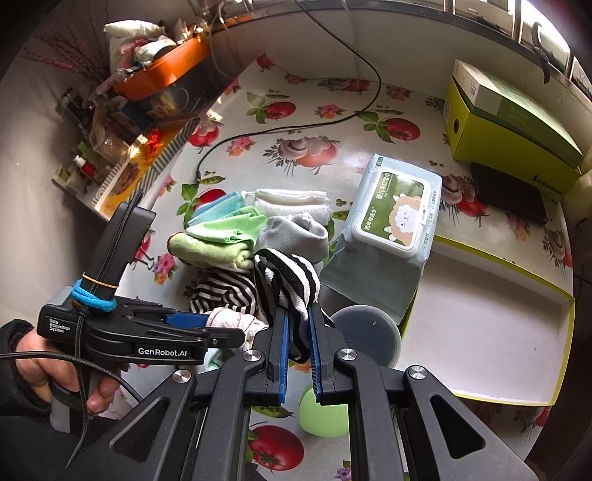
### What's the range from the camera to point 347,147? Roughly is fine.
I'd say 33 centimetres.

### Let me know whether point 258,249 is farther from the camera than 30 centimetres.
no

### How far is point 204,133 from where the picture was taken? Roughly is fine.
That's 39 centimetres.

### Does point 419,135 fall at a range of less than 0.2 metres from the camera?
no

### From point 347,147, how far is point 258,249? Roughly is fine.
Around 22 centimetres.

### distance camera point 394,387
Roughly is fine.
Its depth is about 6 centimetres.

